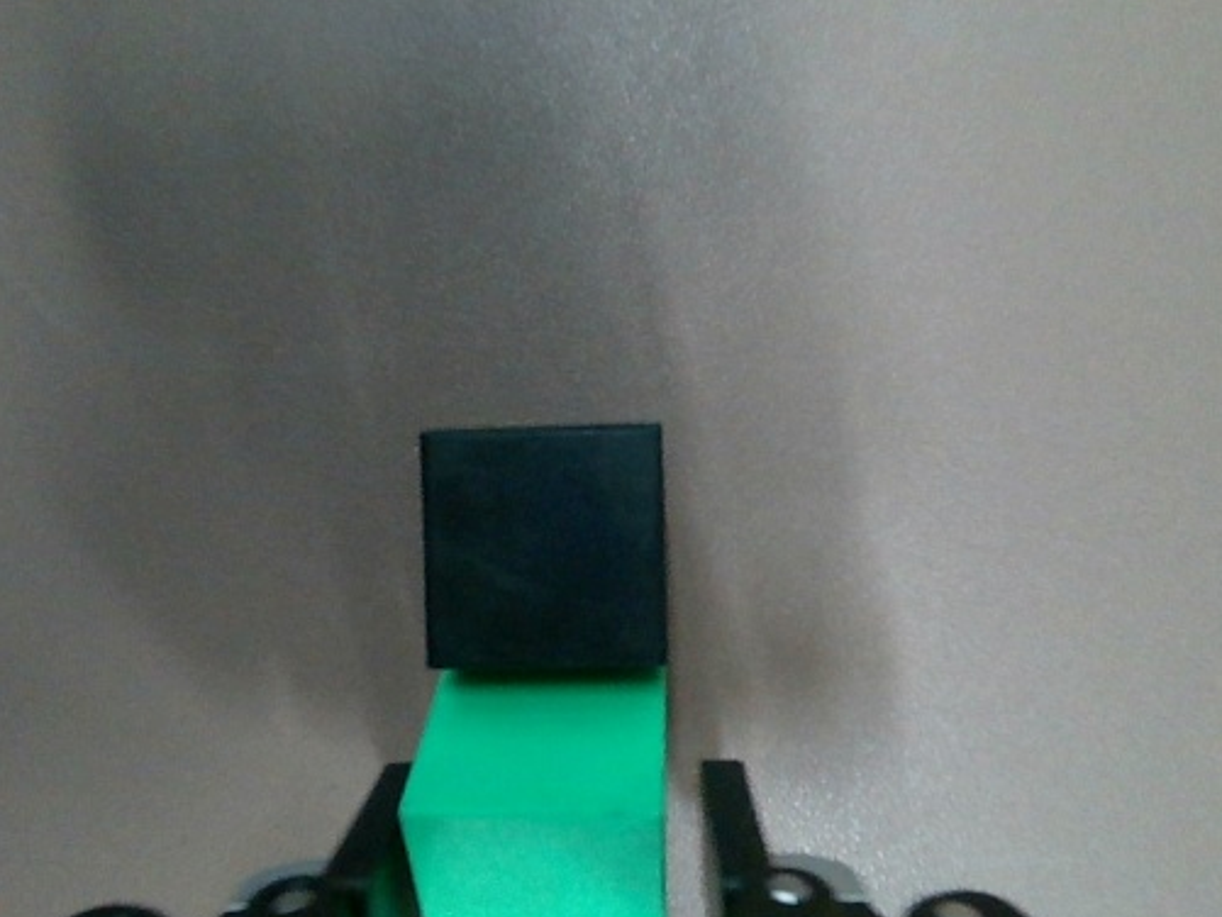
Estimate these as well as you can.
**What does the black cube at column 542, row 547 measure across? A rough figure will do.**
Best guess: 3cm.

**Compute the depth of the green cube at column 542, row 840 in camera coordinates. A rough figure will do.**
Around 12cm.

